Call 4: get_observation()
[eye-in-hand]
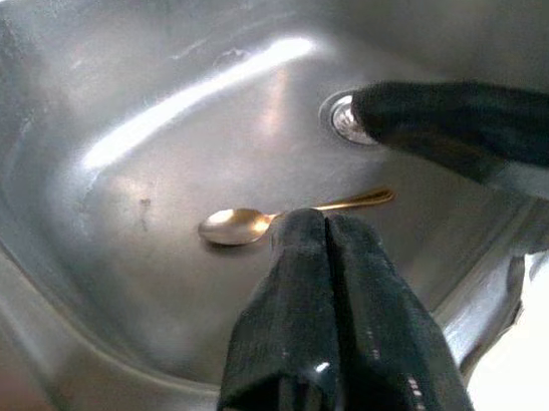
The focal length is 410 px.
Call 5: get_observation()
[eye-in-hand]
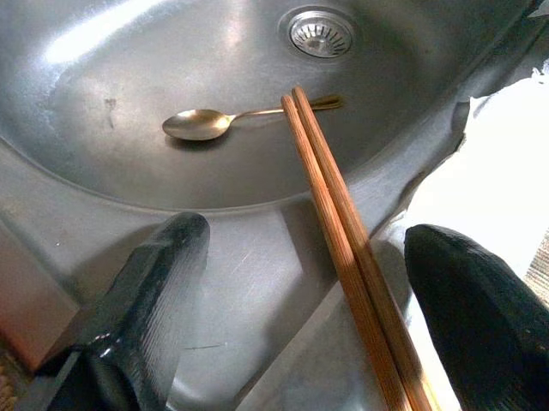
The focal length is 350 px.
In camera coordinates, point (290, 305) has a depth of 112mm.
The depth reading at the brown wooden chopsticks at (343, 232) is 111mm.
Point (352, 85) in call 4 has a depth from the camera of 519mm.
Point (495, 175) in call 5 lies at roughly 134mm from the camera.
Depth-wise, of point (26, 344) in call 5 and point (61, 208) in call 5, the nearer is point (26, 344) in call 5.
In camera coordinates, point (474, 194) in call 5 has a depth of 130mm.
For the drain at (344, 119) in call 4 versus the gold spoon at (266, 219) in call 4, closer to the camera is the gold spoon.
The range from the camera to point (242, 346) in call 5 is 105mm.
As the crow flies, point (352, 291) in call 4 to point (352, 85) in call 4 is 491mm.
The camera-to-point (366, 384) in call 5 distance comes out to 95mm.
